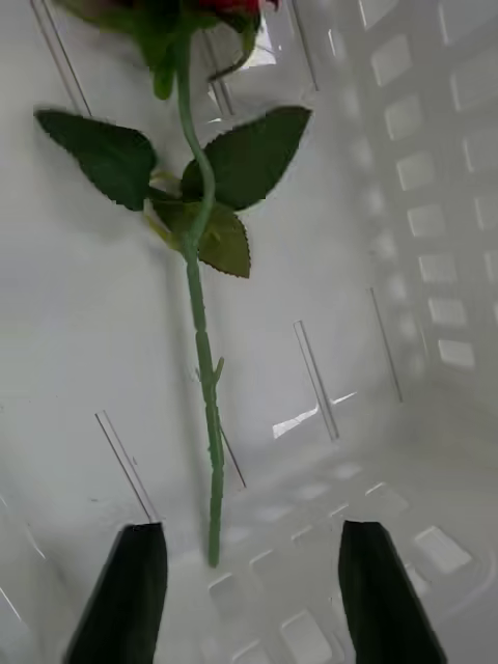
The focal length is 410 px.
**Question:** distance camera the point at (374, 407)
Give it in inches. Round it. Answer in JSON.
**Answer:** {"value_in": 10}

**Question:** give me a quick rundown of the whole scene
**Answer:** The camera looks down into a white plastic basket with slotted sides and floor. A red flower, probably artificial, lies inside with its bloom cut off at the top edge and its green stem running down toward the gripper. Two dark fingers show at the bottom, and they aren't holding anything.

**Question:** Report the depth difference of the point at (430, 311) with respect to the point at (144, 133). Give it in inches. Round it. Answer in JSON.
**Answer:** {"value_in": 2}

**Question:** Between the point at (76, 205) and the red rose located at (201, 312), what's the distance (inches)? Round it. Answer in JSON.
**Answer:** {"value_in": 3}

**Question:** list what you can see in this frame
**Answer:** A red flower with a green stem and leaves, a white plastic basket with slots, and two dark gripper fingers.

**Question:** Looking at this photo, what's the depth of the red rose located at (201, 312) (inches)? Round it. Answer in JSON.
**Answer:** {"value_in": 8}

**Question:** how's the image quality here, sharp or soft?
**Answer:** It's a bit soft and dimly lit, with the gripper fingers blurred at the bottom.

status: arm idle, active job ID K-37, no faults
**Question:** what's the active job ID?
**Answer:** The active job ID is K-37.

